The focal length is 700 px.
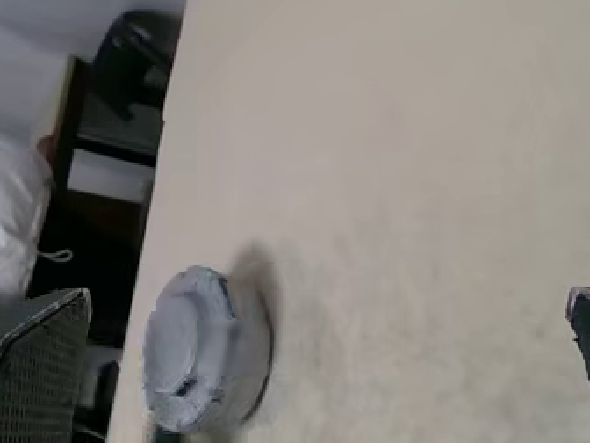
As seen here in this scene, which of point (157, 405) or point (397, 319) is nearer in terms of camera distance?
point (397, 319)

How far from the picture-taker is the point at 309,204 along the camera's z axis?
0.34 meters

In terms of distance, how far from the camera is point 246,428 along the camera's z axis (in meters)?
0.35

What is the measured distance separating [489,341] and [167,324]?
0.21 metres

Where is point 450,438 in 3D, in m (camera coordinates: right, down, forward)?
(0.050, 0.071, 0.226)

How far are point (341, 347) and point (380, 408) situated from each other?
0.04 m

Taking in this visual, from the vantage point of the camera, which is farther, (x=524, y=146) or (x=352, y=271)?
(x=352, y=271)

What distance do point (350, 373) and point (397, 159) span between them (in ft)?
0.29

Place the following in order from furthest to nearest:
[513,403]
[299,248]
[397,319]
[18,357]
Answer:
[299,248]
[397,319]
[513,403]
[18,357]

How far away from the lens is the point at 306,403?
310 mm

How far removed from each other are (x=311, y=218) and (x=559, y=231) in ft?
0.49

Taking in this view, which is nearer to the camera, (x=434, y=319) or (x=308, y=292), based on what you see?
(x=434, y=319)

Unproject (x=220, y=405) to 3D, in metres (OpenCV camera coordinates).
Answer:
(-0.038, 0.094, 0.349)

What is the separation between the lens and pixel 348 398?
0.28m

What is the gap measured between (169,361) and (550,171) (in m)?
0.24

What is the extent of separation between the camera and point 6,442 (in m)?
0.07

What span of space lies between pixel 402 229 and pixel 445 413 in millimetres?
74

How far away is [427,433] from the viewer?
236mm

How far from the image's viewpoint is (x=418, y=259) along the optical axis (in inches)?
10.21

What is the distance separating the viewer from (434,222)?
256mm

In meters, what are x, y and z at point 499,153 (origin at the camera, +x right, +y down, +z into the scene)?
(0.067, -0.022, 0.233)

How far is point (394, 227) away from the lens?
27.7 cm

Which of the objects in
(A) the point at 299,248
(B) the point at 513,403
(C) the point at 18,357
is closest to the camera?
(C) the point at 18,357
